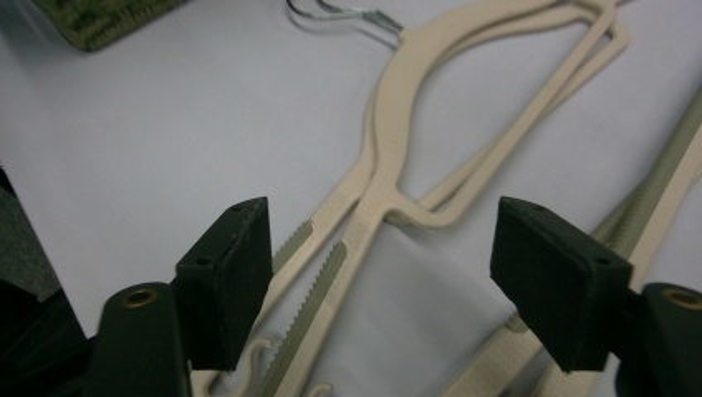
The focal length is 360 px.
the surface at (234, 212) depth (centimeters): 8.9
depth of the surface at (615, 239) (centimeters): 12.6
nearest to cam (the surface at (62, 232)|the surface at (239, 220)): surface at (239, 220)
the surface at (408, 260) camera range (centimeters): 13.3
